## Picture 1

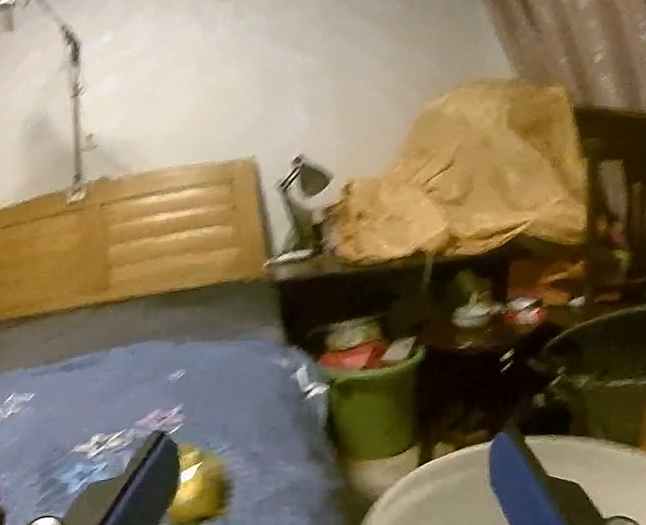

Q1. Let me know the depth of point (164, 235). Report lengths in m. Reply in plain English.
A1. It's 2.19 m away.

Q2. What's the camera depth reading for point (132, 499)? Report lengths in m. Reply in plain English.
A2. I'd say 0.08 m.

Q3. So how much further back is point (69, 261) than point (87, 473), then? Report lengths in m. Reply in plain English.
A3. by 1.67 m

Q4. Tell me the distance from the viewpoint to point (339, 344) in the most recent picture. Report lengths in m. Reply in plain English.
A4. I'd say 1.55 m.

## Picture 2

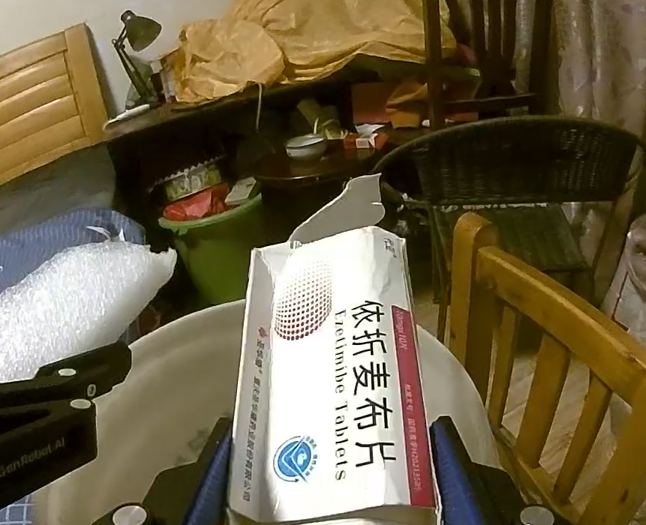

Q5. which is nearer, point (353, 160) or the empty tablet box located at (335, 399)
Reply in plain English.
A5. That would be the empty tablet box located at (335, 399).

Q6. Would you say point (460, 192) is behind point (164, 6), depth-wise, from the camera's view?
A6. No.

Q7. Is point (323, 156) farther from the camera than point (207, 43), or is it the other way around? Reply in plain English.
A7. Point (207, 43) is further away.

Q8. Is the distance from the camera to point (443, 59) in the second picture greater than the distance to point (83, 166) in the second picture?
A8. No.

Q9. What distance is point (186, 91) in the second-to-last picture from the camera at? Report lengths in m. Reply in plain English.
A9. Looks like 2.21 m.

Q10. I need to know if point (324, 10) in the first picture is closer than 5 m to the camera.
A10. Yes.

